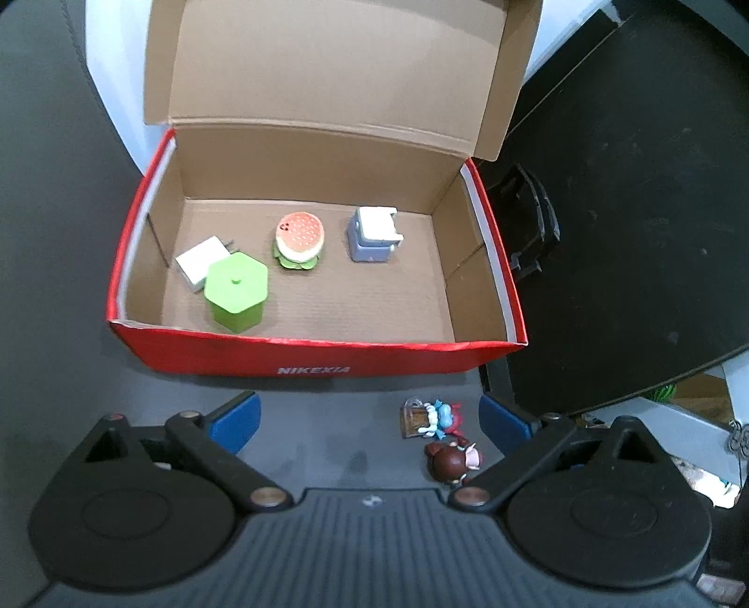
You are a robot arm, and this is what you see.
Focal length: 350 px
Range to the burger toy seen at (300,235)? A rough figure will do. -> About 32 cm.
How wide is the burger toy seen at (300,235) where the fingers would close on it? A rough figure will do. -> About 5 cm.
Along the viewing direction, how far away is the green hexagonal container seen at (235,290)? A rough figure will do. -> About 26 cm.
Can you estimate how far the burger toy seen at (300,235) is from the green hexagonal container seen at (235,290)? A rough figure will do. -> About 9 cm.
